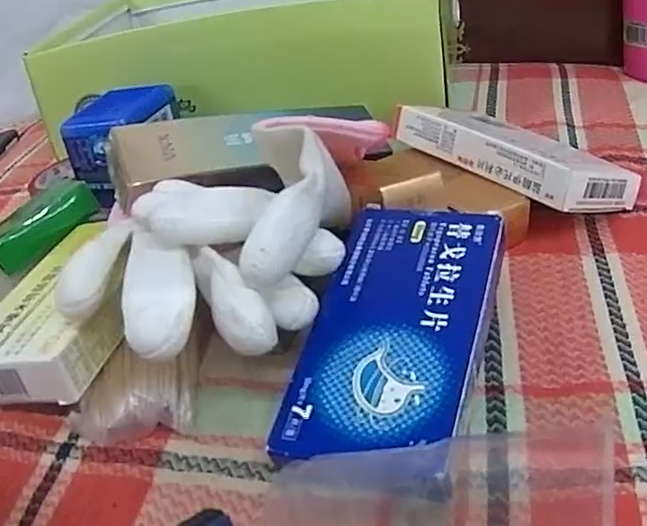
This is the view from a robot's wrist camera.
Operator: What's the range from the camera to the spot at (237, 457) (cm)? Format: JSON
Robot: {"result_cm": 21.6}
Operator: Which one's further back, the spot at (463, 18) or the spot at (124, 496)? Format: JSON
Robot: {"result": "spot at (463, 18)"}
Operator: How far away does the spot at (538, 286) sit from the point where this was shot (cm)? Format: JSON
Robot: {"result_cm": 27.1}
Operator: Say the depth of the spot at (208, 87). In cm, please. Format: JSON
Robot: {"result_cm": 40.5}
Operator: Please report the distance between the lens and the spot at (549, 319). In cm, please. Format: JSON
Robot: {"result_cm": 25.2}
Operator: Need depth of the spot at (581, 258) from the camera. In cm, please. Format: JSON
Robot: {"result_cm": 28.2}
Operator: For the log: distance between the spot at (538, 286) and the spot at (124, 496) (cm)? Format: JSON
Robot: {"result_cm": 18.3}
